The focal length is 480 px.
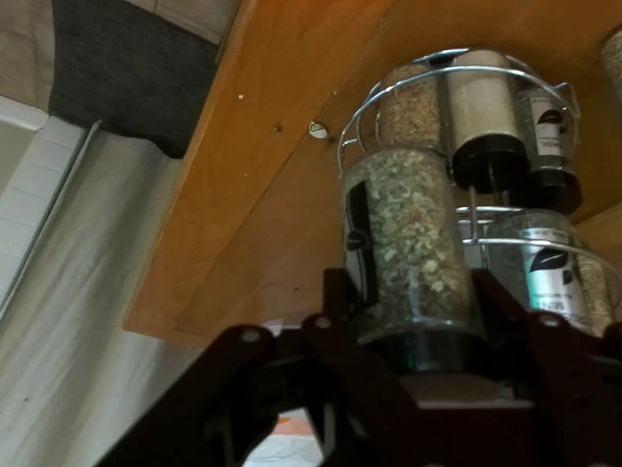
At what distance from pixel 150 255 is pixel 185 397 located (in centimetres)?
57.7

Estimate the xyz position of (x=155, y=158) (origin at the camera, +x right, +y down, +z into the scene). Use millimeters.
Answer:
(-493, -238, 1528)

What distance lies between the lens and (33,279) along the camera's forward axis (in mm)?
1229

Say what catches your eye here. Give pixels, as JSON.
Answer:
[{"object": "clear spice bottle", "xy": [411, 227]}]

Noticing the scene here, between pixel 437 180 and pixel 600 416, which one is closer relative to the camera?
pixel 600 416

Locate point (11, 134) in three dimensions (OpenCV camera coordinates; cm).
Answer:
(-93.8, -31.0, 151.8)

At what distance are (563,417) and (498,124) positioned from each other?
0.23m

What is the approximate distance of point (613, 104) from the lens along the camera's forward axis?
1.170 ft

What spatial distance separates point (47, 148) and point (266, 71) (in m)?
1.41

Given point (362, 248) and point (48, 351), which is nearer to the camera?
point (362, 248)

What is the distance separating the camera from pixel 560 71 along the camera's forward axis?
0.34m

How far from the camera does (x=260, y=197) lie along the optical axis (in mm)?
499

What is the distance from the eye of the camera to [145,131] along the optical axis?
1655 mm

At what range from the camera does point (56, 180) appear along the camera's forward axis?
4.816 feet

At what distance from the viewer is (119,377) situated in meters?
1.16

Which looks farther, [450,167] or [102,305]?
[102,305]

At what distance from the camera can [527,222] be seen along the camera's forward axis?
23.9 cm

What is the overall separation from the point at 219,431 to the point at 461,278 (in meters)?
0.09
